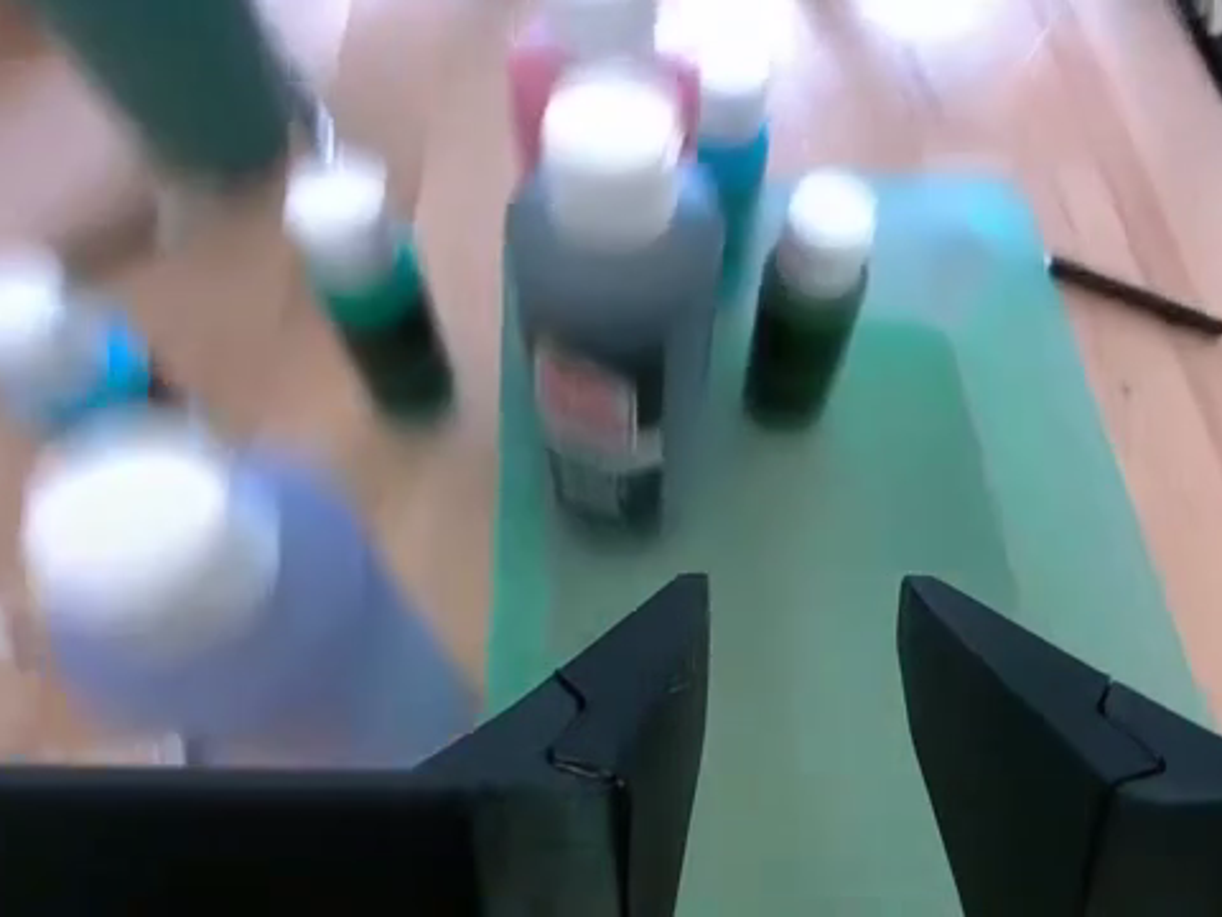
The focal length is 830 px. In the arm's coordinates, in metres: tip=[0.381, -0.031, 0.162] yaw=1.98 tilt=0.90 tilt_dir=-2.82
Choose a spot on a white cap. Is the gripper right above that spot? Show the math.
White cap: pixel (612, 138)
Where the gripper would land: (703, 811)
Gap right in the picture ≈ -0.031 m
Gap up in the picture ≈ 0.092 m
Picture right, in the arm's axes = (cos(yaw), sin(yaw)) = (cos(1.98), sin(1.98)) = (-0.398, 0.917)
Picture up, in the arm's axes = (-sin(yaw), cos(yaw)) = (-0.917, -0.398)
Move = gap right · picture right + gap up · picture up = -0.031 · (-0.398, 0.917) + 0.092 · (-0.917, -0.398) = (-0.072, -0.065) m
Target = tip + move = (0.381, -0.031) + (-0.072, -0.065) = (0.309, -0.096) m
Distance to move = √((-0.072)² + (-0.065)²) = 0.097 m
Lined up (within 0.02 m)? 0.097 ≥ 0.02, so no
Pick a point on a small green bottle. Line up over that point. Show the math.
Small green bottle: pixel (815, 271)
Where the gripper would land: (703, 811)
Gap right in the picture ≈ 0.025 m
Gap up in the picture ≈ 0.138 m
Picture right, in the arm's axes = (cos(yaw), sin(yaw)) = (cos(1.98), sin(1.98)) = (-0.398, 0.917)
Picture up, in the arm's axes = (-sin(yaw), cos(yaw)) = (-0.917, -0.398)
Move = gap right · picture right + gap up · picture up = 0.025 · (-0.398, 0.917) + 0.138 · (-0.917, -0.398) = (-0.136, -0.032) m
Target = tip + move = (0.381, -0.031) + (-0.136, -0.032) = (0.245, -0.063) m
Distance to move = √((-0.136)² + (-0.032)²) = 0.140 m
Lined up already (within 0.02 m)? 0.140 ≥ 0.02, so no
